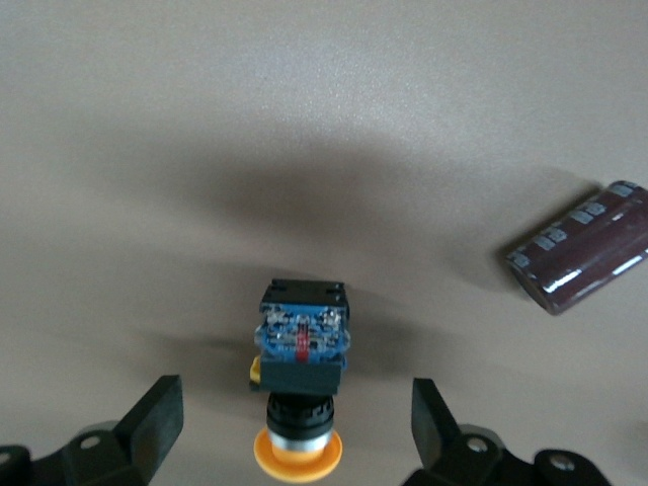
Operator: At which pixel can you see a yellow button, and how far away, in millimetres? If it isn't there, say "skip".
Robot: (300, 389), 154 millimeters
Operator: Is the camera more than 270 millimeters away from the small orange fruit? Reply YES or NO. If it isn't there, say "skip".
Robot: skip
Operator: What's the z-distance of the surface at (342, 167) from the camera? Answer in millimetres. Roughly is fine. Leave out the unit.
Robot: 162
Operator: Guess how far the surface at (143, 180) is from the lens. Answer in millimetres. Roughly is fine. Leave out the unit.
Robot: 165
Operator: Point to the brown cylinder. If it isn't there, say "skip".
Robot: (582, 249)
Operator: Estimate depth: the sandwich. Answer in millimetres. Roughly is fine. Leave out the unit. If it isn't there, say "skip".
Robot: skip
